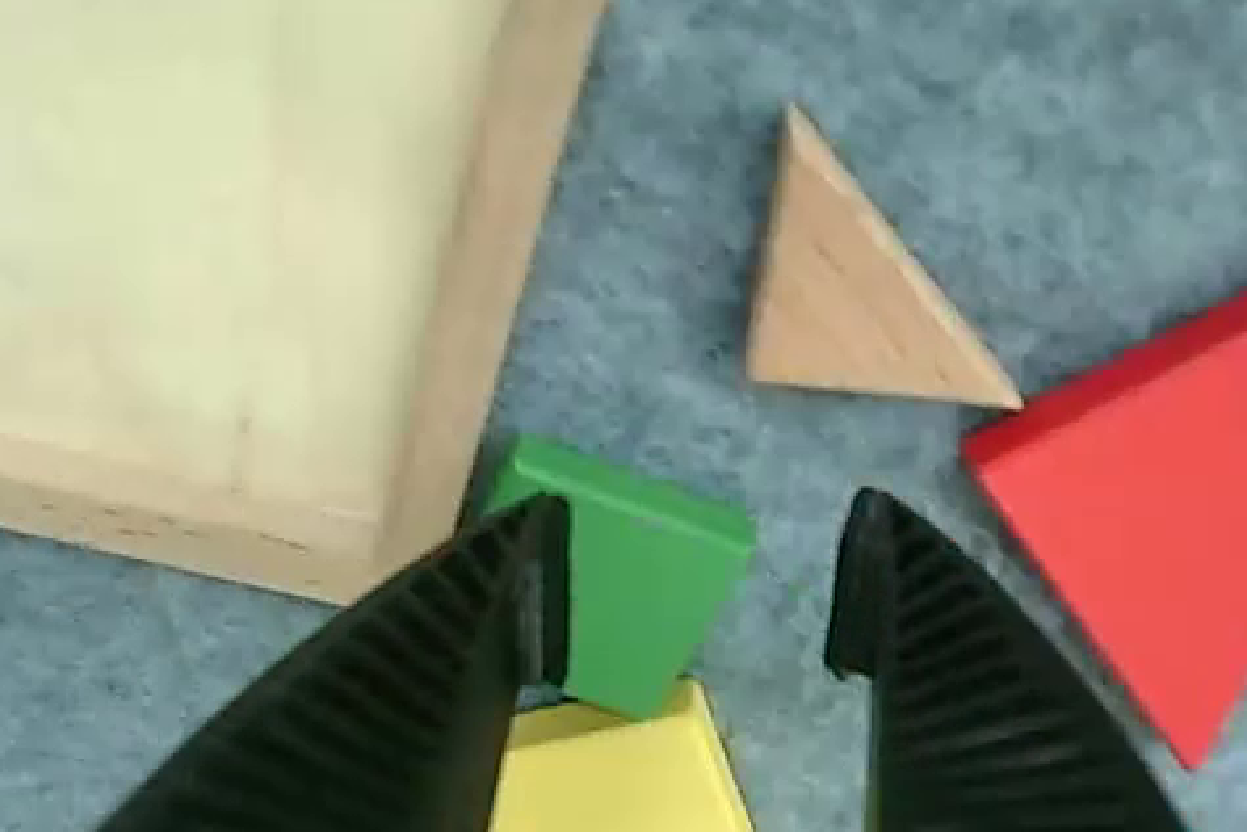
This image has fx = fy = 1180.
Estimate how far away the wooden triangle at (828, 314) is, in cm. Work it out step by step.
Physical span ~ 2.4 cm
Endpoints: (749, 376), (908, 253)
Span in pixels = sqrt((908 - 749)**2 + (376 - 253)**2) = 201 px
Distance = focal length * physical span / span in pixels = 1180 * 2.4 / 201 = 14.1 cm
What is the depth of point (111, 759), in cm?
19.1
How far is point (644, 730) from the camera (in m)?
0.171
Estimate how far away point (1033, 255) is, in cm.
14.5
